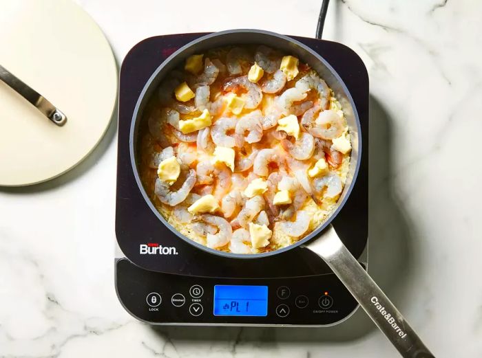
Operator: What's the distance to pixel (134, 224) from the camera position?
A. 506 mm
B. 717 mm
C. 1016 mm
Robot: C
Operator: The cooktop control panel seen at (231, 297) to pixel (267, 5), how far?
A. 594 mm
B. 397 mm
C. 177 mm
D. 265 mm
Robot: B
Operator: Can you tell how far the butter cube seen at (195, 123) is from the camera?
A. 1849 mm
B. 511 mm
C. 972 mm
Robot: C
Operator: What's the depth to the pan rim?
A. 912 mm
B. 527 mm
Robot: A
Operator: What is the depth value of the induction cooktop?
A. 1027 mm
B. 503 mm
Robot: A
